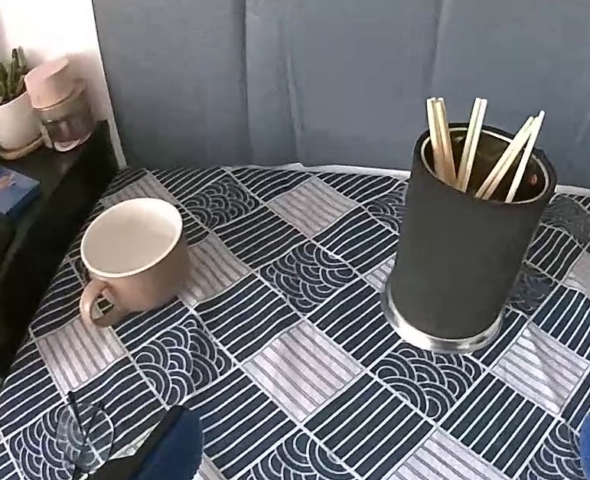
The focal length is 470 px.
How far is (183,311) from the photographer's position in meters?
0.430

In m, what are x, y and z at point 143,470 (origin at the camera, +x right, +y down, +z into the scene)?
(-0.034, 0.047, 0.087)

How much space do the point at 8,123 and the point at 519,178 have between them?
0.563m

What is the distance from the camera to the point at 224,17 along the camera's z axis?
0.461 meters

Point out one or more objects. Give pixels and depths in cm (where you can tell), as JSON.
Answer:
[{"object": "beige mug", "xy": [135, 259]}, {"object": "dark utensil holder", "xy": [471, 255], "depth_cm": 31.6}, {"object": "patterned tablecloth", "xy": [314, 393], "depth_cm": 36.7}]

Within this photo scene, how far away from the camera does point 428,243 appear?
0.333 metres

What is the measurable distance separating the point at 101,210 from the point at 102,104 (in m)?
0.132

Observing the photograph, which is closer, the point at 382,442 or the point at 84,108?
the point at 382,442

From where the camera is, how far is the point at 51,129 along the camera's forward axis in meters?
0.503

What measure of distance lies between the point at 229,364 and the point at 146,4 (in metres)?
0.384

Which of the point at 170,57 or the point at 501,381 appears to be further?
the point at 170,57

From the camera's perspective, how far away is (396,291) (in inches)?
15.78

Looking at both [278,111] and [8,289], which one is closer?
[8,289]

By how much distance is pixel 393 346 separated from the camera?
0.395m

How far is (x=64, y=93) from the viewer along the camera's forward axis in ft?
1.601

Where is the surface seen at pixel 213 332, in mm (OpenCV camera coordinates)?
(-75, 81, 413)

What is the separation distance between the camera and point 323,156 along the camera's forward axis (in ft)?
1.867

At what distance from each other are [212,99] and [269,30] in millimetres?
109
